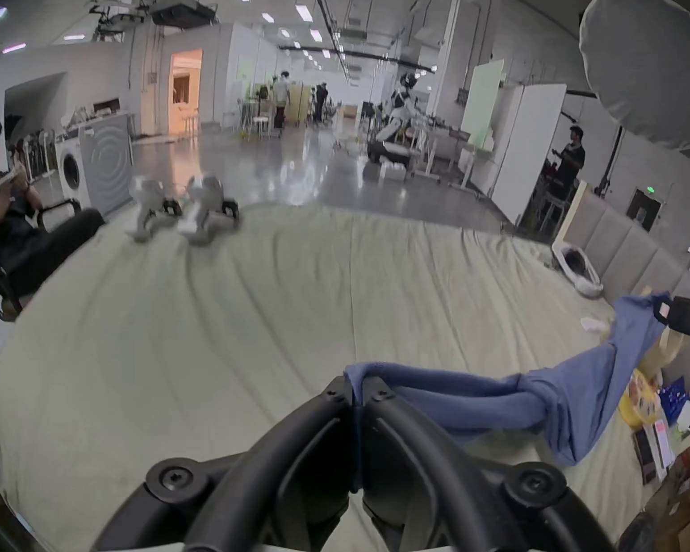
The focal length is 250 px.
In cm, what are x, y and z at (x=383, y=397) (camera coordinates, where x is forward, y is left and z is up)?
(8.4, -1.3, -4.4)

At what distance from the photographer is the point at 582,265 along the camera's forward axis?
75.9 cm

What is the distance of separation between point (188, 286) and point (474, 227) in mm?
2558

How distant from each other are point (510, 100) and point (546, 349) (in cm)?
381.0

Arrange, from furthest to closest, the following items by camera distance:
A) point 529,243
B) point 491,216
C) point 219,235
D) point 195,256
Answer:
point 491,216 → point 529,243 → point 219,235 → point 195,256

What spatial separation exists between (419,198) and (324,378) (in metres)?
2.796

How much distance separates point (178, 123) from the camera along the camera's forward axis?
4.904 m

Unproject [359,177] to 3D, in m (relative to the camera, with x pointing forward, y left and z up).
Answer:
(3.153, -0.185, 1.294)

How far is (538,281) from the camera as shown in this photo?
726 millimetres

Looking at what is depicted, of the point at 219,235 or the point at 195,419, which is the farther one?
the point at 219,235

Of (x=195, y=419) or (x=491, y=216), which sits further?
(x=491, y=216)

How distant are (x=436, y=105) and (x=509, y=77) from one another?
97.31 inches

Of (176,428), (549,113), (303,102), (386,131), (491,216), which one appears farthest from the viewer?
(303,102)

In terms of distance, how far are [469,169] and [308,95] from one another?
4452 millimetres

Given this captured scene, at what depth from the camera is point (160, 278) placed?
1.665 ft

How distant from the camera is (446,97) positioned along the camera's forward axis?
4228mm

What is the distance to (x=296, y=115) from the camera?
5.564 meters

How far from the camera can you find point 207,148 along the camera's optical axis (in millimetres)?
3851

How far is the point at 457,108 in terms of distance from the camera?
4306 mm

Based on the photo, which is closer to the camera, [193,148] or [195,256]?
[195,256]

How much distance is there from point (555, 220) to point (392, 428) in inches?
170.58

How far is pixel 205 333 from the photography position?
419mm

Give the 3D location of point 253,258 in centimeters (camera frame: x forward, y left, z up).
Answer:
(61.8, 23.1, 4.3)
